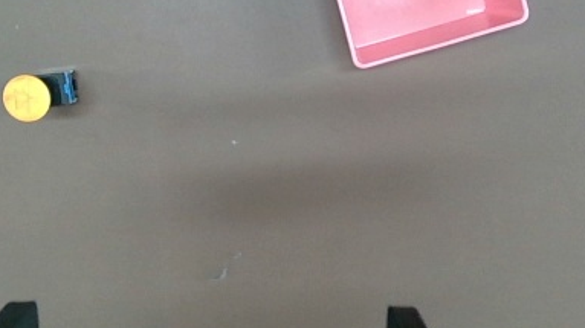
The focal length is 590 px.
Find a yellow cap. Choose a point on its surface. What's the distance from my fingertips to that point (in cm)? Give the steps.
Where the fingertips would meet: pixel (218, 321), depth ≈ 16.4 cm
Yellow cap: pixel (25, 95), depth ≈ 48.3 cm
Ahead = object depth − fingertip depth = 48.3 − 16.4 = 31.9 cm
Right of the fingertips ≈ -17.9 cm
Down from the fingertips ≈ -6.9 cm
Straight-line distance = √(ahead² + right² + down²) = √(31.9² + (-17.9)² + (-6.9)²) = 37.2 cm
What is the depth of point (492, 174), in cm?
56.6
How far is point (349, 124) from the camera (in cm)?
56.1
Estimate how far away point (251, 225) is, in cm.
58.0
